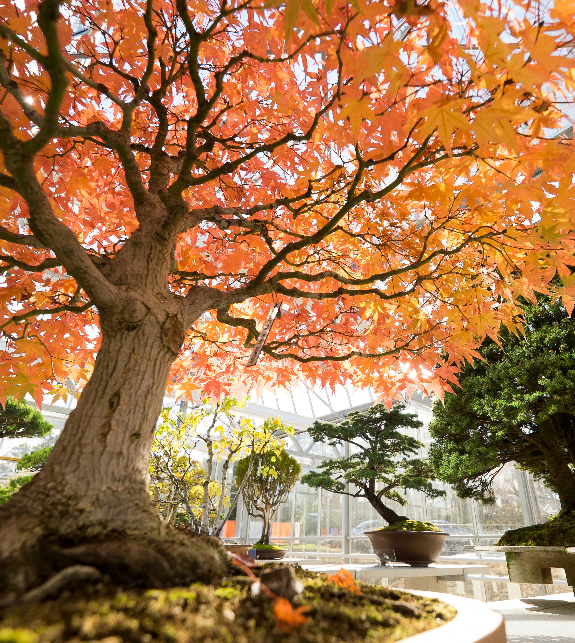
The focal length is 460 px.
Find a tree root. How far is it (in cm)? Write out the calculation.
Pixel: (61, 582)
Endpoints: (19, 600), (95, 568)
Size in pixels = √((95 - 19)² + (600 - 568)²) = 82 px
Physical size ≈ 10.3 cm
Depth = focal length · physical size / size in pixels = 460 · 10.3 / 82 = 57.8 cm
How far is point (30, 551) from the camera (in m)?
0.612
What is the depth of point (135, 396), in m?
0.772
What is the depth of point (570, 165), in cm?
82.6
